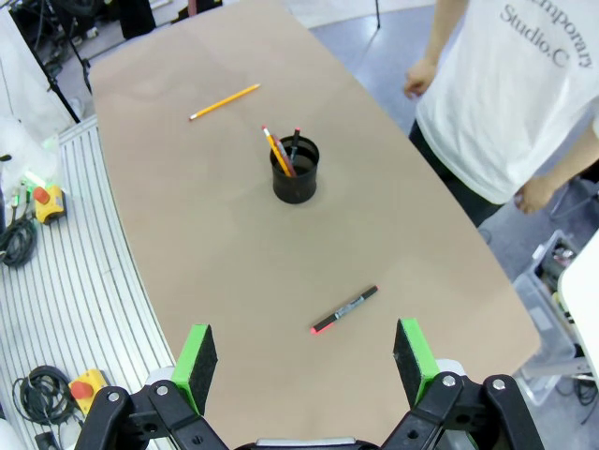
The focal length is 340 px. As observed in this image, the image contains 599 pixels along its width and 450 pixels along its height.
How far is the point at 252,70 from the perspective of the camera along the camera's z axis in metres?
0.757

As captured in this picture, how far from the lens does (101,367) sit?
2.076 feet

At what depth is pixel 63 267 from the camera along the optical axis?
0.714 meters

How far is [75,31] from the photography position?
2.051 m

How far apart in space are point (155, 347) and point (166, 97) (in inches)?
22.65

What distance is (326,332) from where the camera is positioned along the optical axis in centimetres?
54.1

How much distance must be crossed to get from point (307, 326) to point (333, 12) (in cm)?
260.5

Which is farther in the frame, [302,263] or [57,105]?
[57,105]

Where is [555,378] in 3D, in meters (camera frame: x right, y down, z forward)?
(1.232, 0.697, 1.198)

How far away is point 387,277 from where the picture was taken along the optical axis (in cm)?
57.5

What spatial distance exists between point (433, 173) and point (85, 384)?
2.717 feet

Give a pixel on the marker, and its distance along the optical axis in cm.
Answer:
[343, 308], 54.5 cm

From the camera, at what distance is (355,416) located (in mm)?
489

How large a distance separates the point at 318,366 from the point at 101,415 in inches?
18.79

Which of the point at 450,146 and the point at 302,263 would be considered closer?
the point at 302,263

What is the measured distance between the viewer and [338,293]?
0.565 m

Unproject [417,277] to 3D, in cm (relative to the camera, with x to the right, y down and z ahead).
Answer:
(20.9, 7.9, 57.3)

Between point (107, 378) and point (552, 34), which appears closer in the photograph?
point (552, 34)
